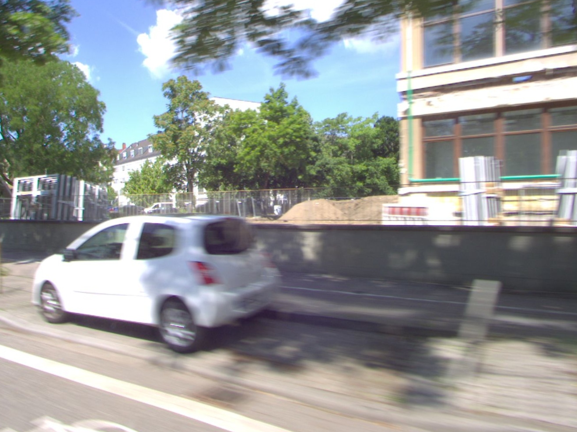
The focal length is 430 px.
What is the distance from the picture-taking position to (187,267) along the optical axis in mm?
4608

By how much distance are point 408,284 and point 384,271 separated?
0.52m

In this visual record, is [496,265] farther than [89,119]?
No

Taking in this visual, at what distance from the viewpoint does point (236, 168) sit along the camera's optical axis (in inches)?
1639

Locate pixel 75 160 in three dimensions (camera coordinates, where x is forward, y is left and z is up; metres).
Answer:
(32.54, 16.98, 4.25)

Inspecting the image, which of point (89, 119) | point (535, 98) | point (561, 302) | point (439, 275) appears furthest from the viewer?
point (89, 119)

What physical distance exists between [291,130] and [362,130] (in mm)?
30325

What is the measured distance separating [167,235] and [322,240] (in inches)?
180

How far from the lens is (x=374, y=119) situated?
6768 centimetres

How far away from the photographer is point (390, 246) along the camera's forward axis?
8.28 metres

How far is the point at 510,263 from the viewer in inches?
293

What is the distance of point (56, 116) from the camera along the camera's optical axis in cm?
3120

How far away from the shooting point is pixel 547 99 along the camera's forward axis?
593 inches

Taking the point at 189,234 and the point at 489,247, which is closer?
the point at 189,234

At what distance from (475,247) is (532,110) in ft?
33.8

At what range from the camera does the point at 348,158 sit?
69.7 metres

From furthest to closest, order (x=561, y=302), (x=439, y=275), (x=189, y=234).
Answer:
(x=439, y=275)
(x=561, y=302)
(x=189, y=234)

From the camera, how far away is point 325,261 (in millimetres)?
8847

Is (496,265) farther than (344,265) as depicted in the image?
No

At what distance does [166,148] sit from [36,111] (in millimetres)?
17979

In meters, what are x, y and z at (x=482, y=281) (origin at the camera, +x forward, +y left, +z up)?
(7.65, -3.24, -1.05)

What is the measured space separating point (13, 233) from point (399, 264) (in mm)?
12705

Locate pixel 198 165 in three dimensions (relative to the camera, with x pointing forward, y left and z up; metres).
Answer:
(43.12, 9.22, 4.98)
